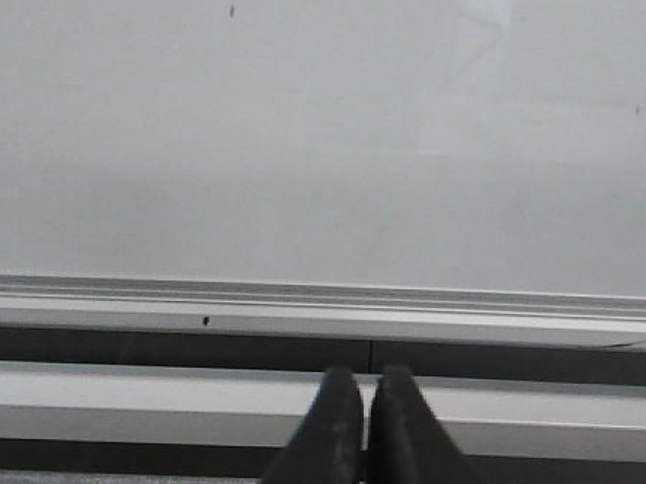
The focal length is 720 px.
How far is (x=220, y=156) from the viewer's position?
244mm

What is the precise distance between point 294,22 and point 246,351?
12.4cm

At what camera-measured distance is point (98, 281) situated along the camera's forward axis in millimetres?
274

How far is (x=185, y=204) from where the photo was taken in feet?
0.83

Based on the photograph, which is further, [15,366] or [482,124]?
[15,366]

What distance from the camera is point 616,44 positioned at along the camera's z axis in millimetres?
222

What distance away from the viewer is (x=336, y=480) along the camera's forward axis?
0.262ft

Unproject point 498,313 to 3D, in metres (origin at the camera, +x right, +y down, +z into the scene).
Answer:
(0.064, 0.026, 0.259)

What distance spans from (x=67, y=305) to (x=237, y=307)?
0.204 feet

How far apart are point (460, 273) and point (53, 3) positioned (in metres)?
0.16

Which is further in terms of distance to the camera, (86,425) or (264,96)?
(86,425)

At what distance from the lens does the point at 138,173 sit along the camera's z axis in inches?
9.92

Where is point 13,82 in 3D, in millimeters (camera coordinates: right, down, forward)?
(-101, -53, 242)

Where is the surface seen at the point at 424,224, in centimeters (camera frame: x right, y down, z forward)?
(3.5, -0.6, 24.8)

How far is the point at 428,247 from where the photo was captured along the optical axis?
0.25 meters

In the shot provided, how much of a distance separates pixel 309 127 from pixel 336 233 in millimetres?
40

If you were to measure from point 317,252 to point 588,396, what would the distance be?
11.7 centimetres

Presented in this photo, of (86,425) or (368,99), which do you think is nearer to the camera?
(368,99)

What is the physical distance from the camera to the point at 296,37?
0.23 m

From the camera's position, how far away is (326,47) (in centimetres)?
23.1

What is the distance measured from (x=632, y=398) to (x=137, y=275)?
19.2 cm
